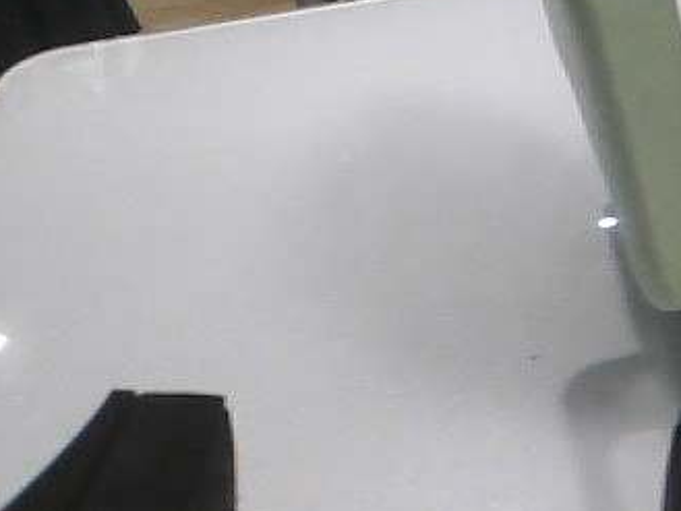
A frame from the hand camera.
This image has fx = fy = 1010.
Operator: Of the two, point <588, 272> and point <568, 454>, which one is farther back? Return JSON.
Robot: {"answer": "point <588, 272>"}
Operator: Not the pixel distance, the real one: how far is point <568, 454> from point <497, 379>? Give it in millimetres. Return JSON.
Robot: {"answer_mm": 57}
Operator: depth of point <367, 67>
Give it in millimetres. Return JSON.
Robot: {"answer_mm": 764}
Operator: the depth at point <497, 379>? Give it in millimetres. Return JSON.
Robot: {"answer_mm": 472}
